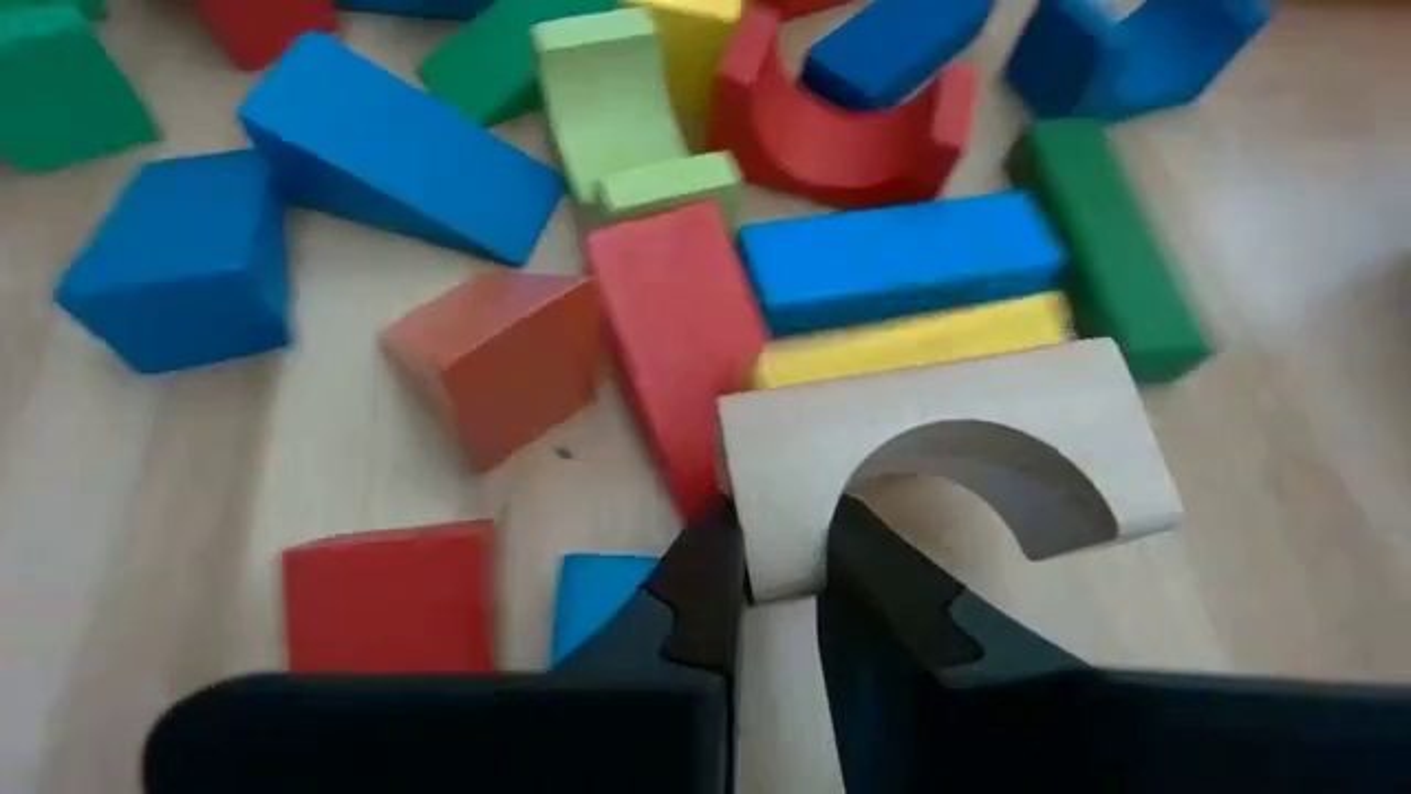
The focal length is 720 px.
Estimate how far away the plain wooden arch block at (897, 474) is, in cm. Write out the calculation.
Real size ~ 6.0 cm
Opposite edges: (736, 500), (1152, 435)
Size in pixels = sqrt((1152 - 736)**2 + (500 - 435)**2) = 421 px
Depth = focal length * real size / size in pixels = 720 * 6.0 / 421 = 10.3 cm
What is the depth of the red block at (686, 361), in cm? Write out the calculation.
Real size ~ 2.9 cm
Opposite edges: (624, 380), (764, 339)
Size in pixels = sqrt((764 - 624)**2 + (380 - 339)**2) = 146 px
Depth = focal length * real size / size in pixels = 720 * 2.9 / 146 = 14.3 cm
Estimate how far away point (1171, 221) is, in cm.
19.8
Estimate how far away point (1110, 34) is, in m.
0.188
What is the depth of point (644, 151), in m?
0.174
